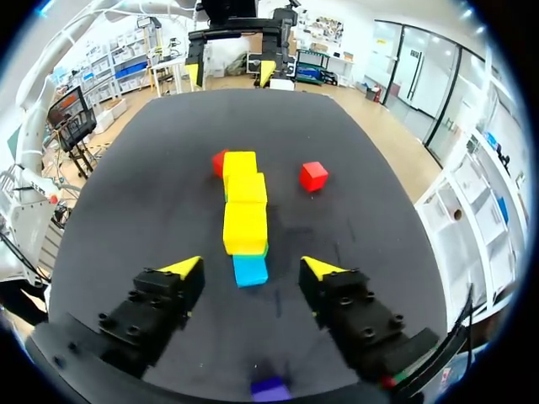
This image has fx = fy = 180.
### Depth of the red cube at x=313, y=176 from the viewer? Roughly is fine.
Looks like 24 centimetres.

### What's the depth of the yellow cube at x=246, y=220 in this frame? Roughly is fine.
The depth is 13 centimetres.

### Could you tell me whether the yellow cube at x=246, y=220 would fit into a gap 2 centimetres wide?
No

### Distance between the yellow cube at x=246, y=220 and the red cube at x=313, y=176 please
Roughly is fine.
It's about 15 centimetres.

